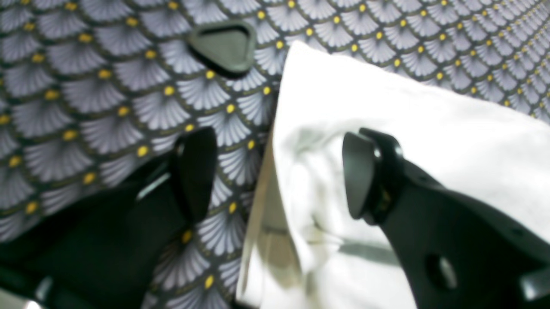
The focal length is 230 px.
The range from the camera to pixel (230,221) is 136 mm.
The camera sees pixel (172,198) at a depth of 81 mm.
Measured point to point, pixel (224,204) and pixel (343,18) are 176 mm apart.
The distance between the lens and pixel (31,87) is 127 mm.
